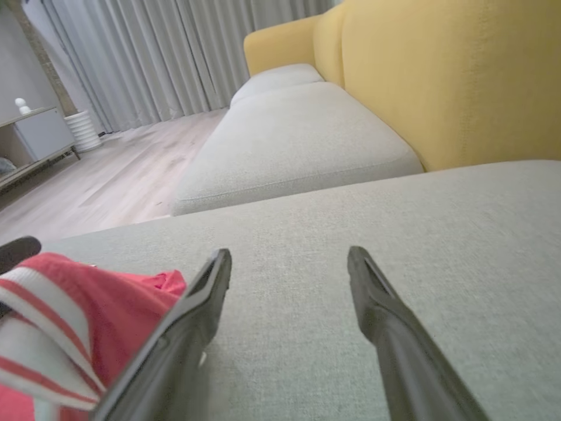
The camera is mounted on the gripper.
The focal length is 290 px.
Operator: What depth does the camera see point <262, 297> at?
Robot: Around 10.2 inches.
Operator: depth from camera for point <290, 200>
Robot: Around 17.0 inches.
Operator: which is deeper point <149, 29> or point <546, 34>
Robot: Point <149, 29>.
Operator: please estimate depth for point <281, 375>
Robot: Around 7.7 inches.
